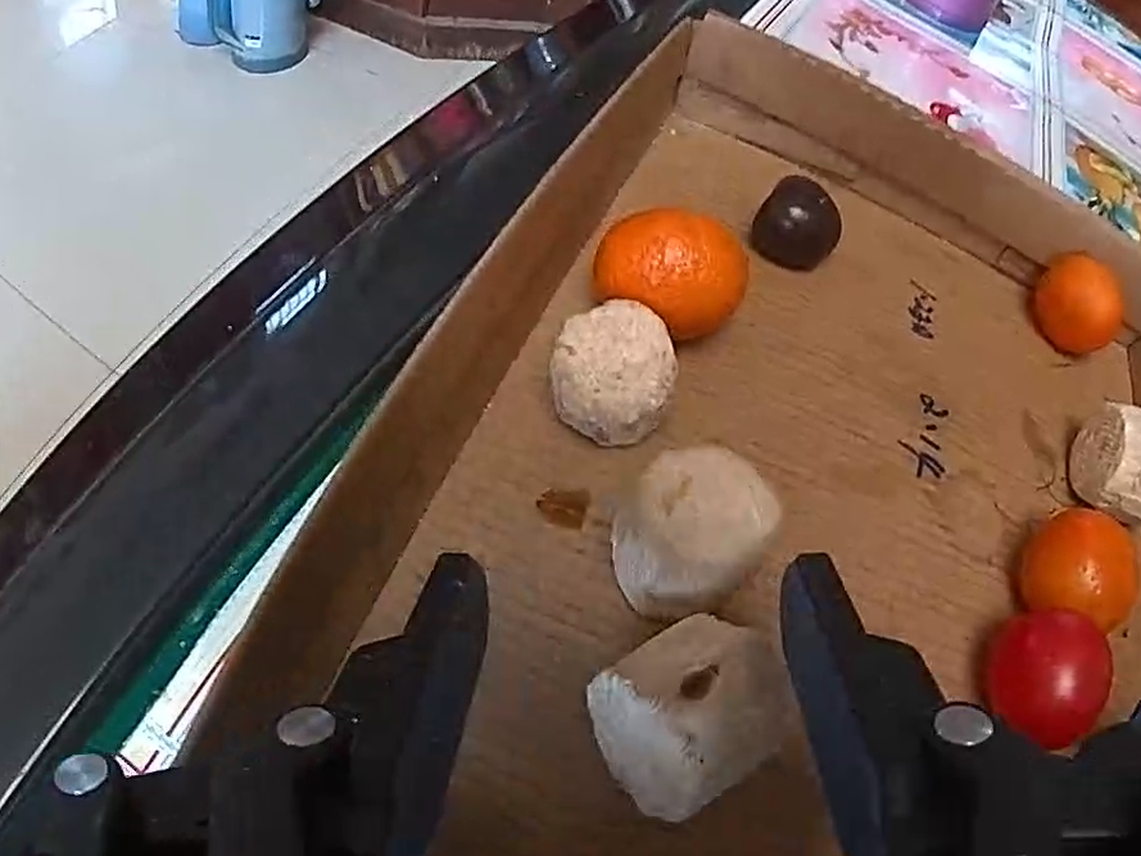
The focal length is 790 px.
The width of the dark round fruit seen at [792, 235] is 24mm.
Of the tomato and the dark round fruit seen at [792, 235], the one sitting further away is the dark round fruit.
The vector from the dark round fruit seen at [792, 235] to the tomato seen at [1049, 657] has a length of 128mm.
